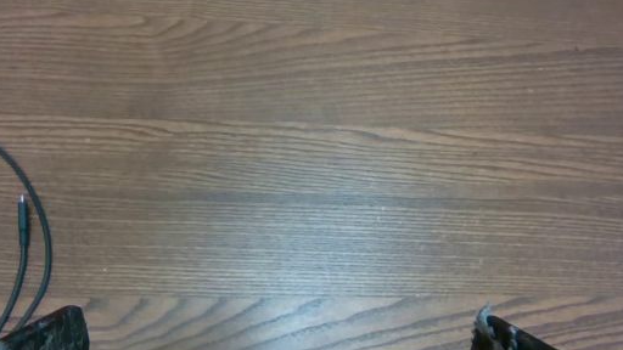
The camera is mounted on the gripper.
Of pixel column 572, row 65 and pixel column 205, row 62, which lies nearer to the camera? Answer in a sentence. The nearer to the camera, of pixel column 572, row 65 and pixel column 205, row 62, is pixel column 205, row 62.
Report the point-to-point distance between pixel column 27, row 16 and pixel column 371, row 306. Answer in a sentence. Taking depth into account, pixel column 27, row 16 and pixel column 371, row 306 are 434 millimetres apart.
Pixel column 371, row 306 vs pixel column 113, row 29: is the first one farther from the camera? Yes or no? No
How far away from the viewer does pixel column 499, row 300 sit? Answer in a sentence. In camera coordinates, pixel column 499, row 300 has a depth of 345 millimetres.
